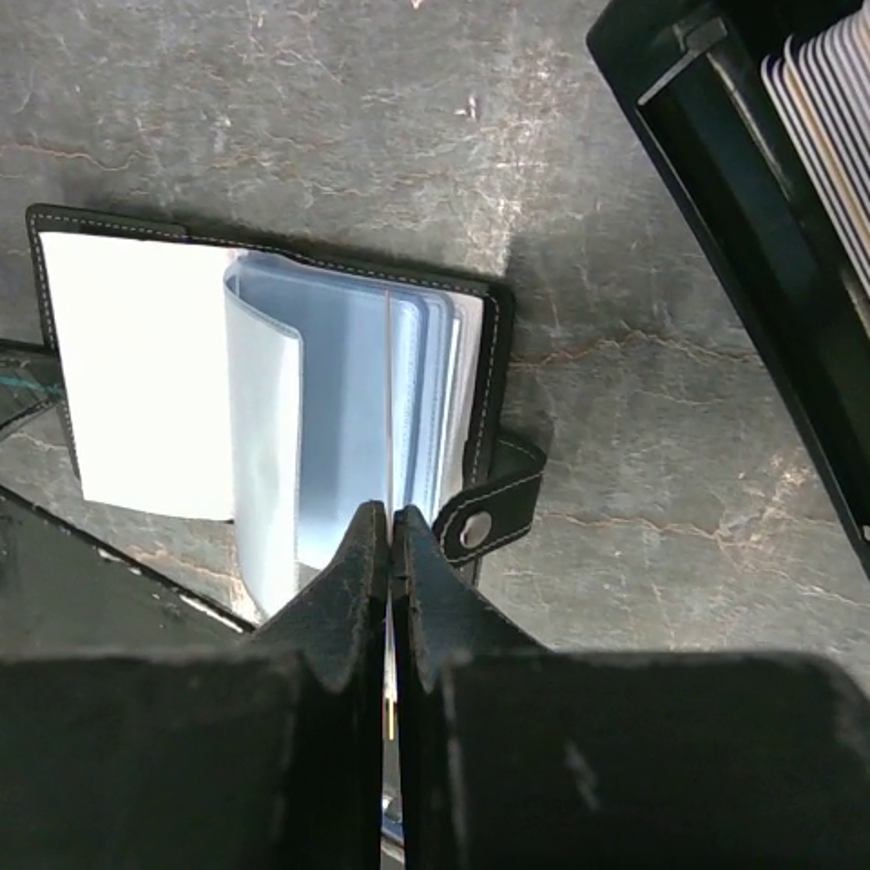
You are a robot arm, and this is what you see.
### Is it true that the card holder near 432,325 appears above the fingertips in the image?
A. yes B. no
A

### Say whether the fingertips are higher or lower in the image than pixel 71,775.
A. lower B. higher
B

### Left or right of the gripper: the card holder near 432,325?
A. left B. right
B

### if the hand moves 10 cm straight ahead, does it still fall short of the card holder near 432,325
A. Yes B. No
B

